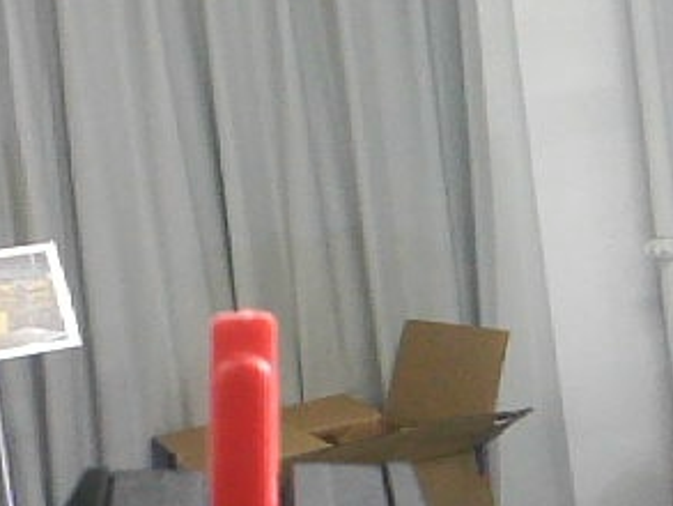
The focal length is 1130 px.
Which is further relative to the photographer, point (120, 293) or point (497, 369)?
point (120, 293)

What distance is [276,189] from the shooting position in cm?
259.1

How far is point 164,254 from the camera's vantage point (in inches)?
99.01

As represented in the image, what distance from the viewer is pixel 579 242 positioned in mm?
2689

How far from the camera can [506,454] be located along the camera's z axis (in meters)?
2.822

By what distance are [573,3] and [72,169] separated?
47.45 inches

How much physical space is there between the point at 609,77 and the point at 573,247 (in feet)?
1.323

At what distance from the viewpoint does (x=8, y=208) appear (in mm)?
2363

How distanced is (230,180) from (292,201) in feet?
0.498

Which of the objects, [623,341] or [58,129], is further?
[623,341]

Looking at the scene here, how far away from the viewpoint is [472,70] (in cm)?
268.1

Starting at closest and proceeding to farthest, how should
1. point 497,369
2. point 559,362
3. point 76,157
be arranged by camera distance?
1. point 497,369
2. point 76,157
3. point 559,362

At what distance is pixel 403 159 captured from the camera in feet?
8.619

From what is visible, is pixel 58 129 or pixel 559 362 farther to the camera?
pixel 559 362

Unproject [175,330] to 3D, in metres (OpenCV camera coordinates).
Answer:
(-0.363, 0.175, 2.539)

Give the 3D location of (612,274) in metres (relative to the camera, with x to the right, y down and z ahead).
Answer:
(0.636, 0.051, 2.708)

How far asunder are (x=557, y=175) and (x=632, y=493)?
0.760 metres

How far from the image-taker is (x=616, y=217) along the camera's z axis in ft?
8.885

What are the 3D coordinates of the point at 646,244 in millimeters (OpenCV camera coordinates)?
(715, -18, 2712)

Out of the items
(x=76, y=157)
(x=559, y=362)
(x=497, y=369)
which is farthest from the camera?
(x=559, y=362)

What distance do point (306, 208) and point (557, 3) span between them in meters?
0.742

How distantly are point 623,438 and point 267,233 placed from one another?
0.958 meters

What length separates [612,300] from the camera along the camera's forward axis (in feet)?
8.886
